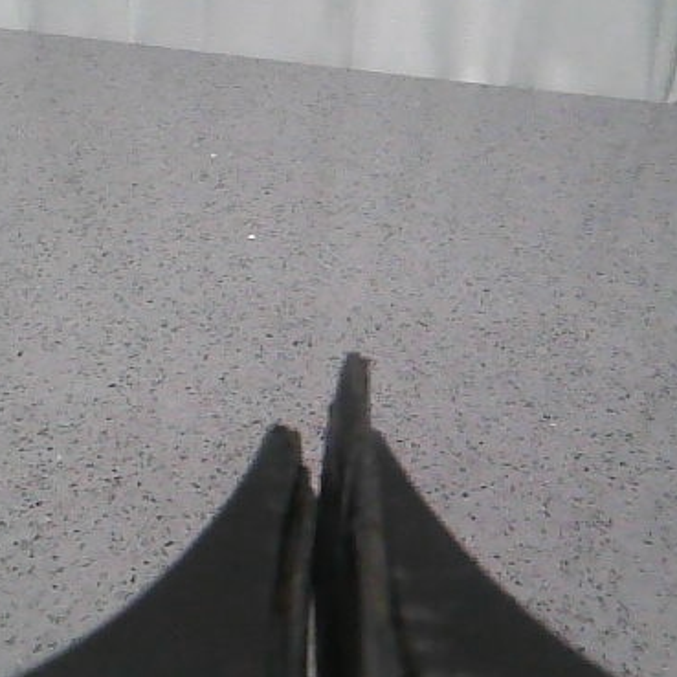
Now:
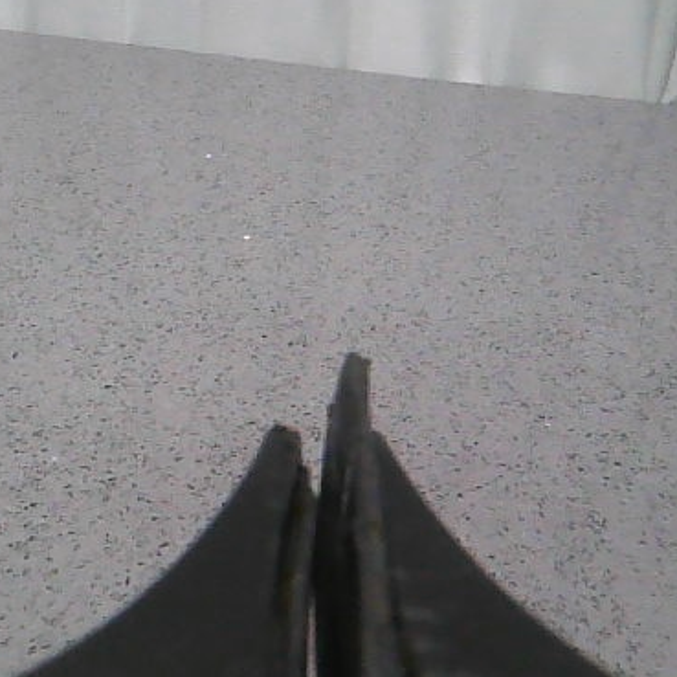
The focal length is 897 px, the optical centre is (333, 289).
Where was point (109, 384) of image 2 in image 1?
[114, 383]
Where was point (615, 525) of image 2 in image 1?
[620, 525]
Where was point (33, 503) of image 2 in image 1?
[39, 502]
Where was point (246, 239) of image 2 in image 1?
[251, 238]
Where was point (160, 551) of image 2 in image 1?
[165, 550]
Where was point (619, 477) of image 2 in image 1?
[624, 477]
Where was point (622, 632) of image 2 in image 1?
[628, 632]
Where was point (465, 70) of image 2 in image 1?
[469, 70]
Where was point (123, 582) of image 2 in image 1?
[129, 581]
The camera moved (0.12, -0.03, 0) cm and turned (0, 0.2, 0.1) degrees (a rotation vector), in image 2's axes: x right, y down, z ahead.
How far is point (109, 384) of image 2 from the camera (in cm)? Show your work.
Same point in image 1: (114, 383)
Lens distortion: small
Without the rotation = (114, 383) rotated by (0, -0.2, -0.1) degrees = (111, 383)
Parallax in x = 111 - 109 = 2 px, too small to triangulate
Depth ≈ 40.3 cm
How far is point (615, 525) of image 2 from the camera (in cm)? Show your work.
Same point in image 1: (620, 525)
Lens distortion: small
Without the rotation = (620, 525) rotated by (0, -0.2, -0.1) degrees = (617, 524)
Parallax in x = 617 - 615 = 2 px, too small to triangulate
Depth ≈ 35.9 cm
